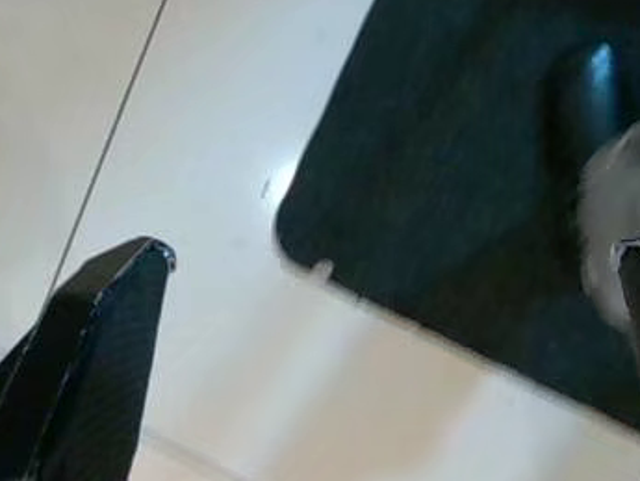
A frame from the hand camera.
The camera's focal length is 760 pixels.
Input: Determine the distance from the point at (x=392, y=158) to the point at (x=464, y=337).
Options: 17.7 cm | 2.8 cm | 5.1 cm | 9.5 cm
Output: 17.7 cm
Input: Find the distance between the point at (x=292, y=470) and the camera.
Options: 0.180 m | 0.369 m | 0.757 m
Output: 0.757 m
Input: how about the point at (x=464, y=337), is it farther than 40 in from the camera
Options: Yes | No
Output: No
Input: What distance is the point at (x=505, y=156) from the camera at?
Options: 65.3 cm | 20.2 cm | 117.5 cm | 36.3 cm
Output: 65.3 cm
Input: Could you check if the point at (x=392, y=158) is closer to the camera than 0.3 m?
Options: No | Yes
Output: No
